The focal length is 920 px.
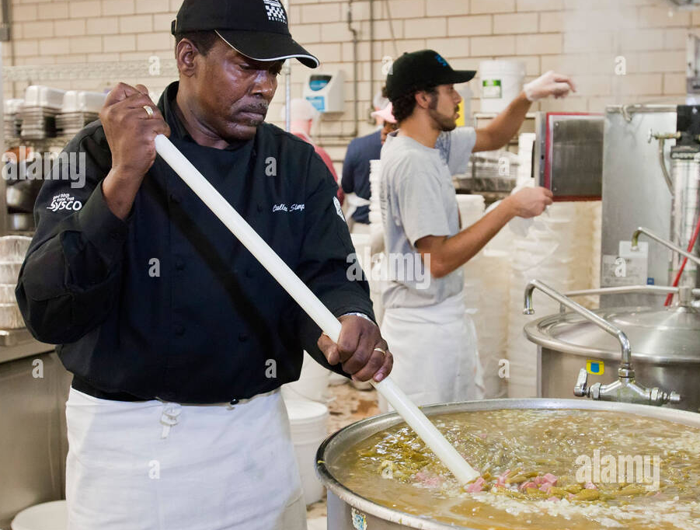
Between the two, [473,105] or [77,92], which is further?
[473,105]

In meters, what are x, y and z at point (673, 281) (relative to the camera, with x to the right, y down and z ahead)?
(1.21, 0.06, 3.38)

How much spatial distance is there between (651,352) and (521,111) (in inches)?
70.9

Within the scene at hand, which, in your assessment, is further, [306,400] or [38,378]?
[306,400]

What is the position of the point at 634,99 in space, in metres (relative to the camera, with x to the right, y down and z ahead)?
(2.06, -1.20, 6.62)

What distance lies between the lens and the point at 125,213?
164 centimetres

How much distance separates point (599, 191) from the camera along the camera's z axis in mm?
4158

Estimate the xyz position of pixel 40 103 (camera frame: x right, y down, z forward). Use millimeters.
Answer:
(-1664, -864, 5043)

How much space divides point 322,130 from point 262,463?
20.4ft

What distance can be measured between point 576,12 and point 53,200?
5866mm

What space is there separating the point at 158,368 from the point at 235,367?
151 millimetres

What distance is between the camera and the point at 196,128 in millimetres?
1897

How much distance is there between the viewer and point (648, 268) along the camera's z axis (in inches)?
147

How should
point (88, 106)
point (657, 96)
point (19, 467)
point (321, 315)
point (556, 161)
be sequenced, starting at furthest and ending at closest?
point (657, 96)
point (88, 106)
point (556, 161)
point (19, 467)
point (321, 315)

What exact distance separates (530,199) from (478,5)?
15.0ft

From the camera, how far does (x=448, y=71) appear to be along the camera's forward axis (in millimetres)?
3285

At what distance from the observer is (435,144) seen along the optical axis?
11.9 feet

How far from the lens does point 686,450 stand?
1762 mm

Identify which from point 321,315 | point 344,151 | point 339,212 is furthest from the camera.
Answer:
point 344,151

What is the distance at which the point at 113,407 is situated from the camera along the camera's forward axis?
1.83 meters

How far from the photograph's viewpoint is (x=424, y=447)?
71.2 inches

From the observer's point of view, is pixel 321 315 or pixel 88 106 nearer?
pixel 321 315

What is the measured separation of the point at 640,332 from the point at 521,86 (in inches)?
170
